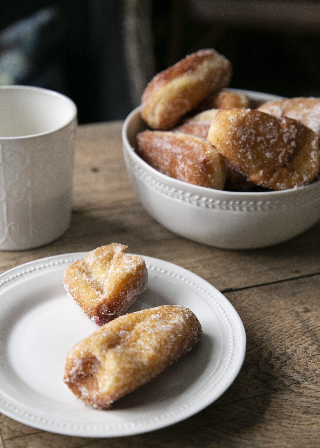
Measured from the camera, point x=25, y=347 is 47.1 cm away.
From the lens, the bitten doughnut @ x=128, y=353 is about 42.4 cm away.
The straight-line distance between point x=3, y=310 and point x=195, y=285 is 14.3 cm.
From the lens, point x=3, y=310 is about 49.2 cm away.
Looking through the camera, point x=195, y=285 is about 51.9 cm away.
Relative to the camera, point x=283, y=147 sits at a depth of 55.9 cm.
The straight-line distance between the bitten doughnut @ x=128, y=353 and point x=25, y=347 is 8.7 cm.
